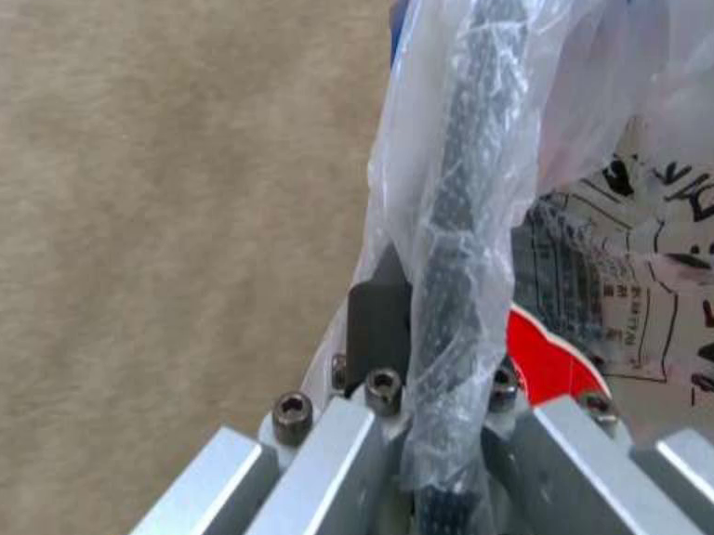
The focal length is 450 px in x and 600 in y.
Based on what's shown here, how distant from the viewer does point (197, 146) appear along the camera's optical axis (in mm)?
444

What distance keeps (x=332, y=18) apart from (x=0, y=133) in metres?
0.341

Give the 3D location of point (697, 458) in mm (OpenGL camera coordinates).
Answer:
(60, -25, -76)

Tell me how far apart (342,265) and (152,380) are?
0.188m

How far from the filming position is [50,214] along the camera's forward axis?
40.0 cm

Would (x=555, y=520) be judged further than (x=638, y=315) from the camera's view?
No

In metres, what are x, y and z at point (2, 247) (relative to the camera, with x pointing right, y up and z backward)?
(-0.301, 0.013, -0.386)

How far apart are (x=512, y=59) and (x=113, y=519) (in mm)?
387

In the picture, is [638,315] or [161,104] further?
[161,104]

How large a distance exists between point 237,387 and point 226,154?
0.566 feet

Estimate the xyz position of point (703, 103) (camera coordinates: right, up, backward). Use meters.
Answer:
(0.158, 0.056, -0.202)

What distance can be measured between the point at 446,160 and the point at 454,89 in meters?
0.012

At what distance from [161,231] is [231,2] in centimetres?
21.4

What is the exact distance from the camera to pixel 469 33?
0.334 feet

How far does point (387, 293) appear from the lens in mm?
127

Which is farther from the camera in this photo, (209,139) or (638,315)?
(209,139)

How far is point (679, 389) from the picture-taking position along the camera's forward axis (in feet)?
0.789

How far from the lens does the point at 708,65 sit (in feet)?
0.628

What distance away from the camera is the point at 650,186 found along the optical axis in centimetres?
23.5

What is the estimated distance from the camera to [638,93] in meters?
0.207

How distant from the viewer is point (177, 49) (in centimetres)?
46.2

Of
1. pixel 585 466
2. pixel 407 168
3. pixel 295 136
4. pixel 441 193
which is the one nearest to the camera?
pixel 585 466

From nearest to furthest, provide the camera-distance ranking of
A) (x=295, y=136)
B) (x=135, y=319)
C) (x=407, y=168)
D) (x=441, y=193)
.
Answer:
1. (x=441, y=193)
2. (x=407, y=168)
3. (x=135, y=319)
4. (x=295, y=136)
